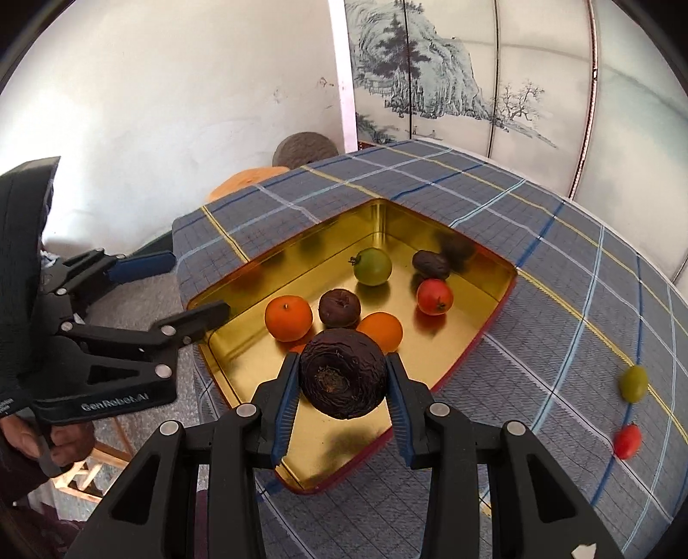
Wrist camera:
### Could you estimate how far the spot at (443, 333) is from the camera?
21.2 cm.

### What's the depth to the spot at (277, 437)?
6.9 cm.

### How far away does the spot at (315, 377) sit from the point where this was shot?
10.5 cm.

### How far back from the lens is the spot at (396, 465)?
14.4 cm.

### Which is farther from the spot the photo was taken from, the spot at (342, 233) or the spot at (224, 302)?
The spot at (342, 233).

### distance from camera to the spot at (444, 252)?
25.2 cm.

